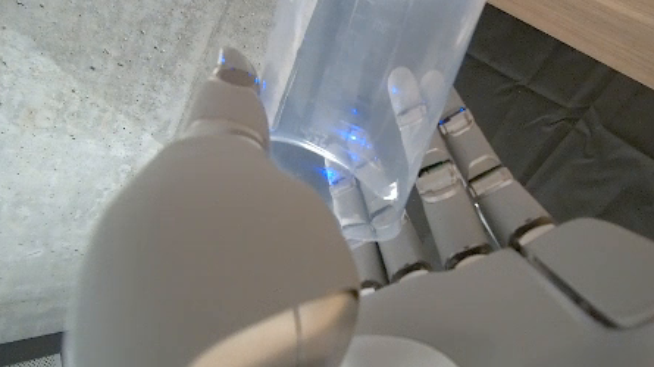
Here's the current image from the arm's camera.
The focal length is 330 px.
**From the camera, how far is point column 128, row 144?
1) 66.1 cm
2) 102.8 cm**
2

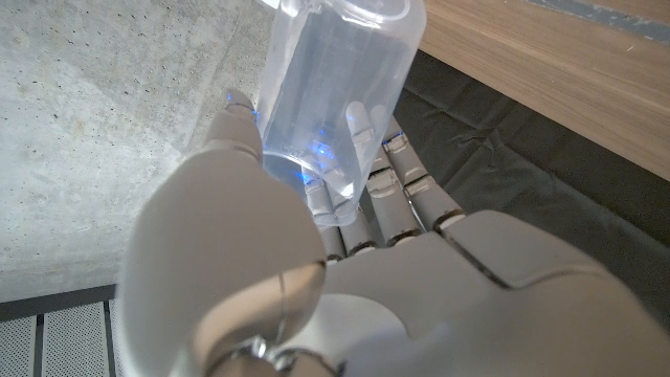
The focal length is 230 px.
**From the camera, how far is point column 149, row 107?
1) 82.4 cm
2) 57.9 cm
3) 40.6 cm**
1

